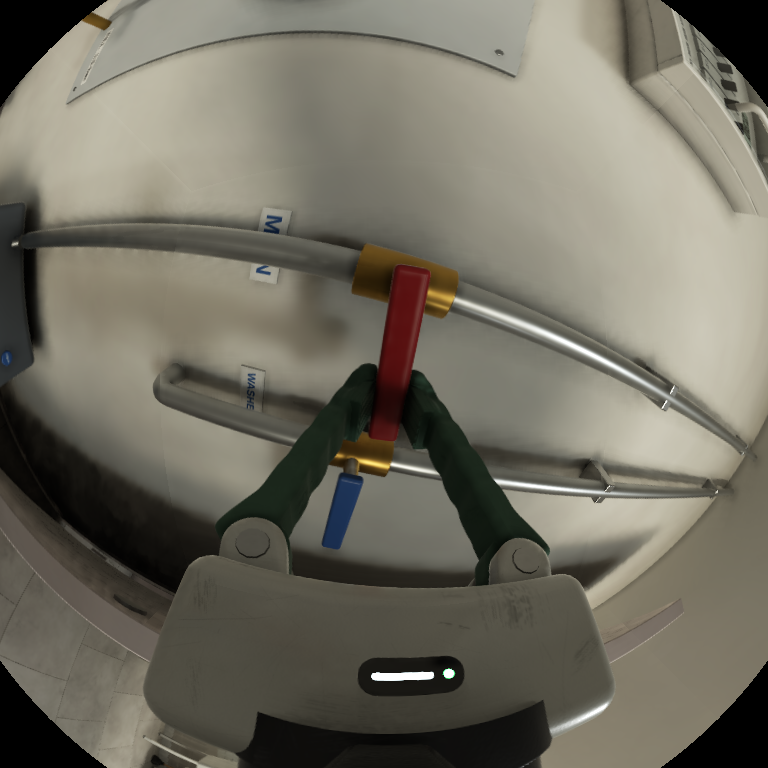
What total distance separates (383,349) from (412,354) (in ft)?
0.049

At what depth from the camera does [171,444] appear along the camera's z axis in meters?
0.293

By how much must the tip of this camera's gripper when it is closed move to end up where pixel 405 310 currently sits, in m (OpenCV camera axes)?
(0.008, -0.039, -0.042)

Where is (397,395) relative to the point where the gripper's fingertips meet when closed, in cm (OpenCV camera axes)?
(0.5, 0.2, -2.1)

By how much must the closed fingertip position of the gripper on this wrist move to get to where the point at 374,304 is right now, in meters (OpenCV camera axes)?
(-0.010, -0.066, 0.041)

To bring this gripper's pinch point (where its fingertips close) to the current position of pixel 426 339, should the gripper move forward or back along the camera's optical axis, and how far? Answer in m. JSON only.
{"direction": "forward", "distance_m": 0.053}

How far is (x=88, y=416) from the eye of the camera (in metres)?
0.283

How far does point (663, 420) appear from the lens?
0.883 ft

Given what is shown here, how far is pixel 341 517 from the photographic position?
0.206m

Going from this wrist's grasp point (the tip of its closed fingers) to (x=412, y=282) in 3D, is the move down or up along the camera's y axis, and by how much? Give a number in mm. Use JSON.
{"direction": "up", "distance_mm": 52}

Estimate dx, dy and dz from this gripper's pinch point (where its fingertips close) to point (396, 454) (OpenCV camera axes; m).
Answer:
(0.008, 0.054, 0.051)

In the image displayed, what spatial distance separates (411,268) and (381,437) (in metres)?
0.097

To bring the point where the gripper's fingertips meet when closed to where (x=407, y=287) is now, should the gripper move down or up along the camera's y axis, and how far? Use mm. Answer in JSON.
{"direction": "up", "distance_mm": 49}

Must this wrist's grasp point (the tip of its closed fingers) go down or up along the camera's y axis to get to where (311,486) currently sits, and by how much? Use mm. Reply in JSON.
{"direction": "down", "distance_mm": 36}

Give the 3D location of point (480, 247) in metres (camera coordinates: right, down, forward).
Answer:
(0.074, -0.105, 0.194)

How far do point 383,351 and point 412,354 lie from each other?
1.5 cm

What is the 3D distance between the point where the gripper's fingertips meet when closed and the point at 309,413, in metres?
0.117

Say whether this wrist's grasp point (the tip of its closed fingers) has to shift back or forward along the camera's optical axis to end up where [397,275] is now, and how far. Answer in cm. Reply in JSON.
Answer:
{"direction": "back", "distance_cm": 5.0}

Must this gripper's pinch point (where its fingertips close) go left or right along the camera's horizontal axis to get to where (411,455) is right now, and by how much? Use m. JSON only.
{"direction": "right", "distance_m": 0.020}

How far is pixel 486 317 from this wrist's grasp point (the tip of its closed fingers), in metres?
0.078
